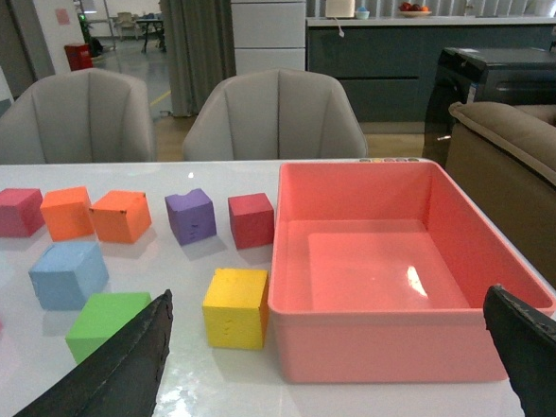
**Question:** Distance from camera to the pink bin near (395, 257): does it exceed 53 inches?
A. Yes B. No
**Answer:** B.

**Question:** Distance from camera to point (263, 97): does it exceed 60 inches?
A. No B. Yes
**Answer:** A.

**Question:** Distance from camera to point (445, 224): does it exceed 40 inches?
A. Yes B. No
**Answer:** B.

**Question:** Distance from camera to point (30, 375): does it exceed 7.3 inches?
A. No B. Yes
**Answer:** B.

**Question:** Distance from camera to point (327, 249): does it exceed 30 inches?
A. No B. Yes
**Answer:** A.

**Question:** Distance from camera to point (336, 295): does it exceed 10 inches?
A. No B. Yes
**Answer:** B.

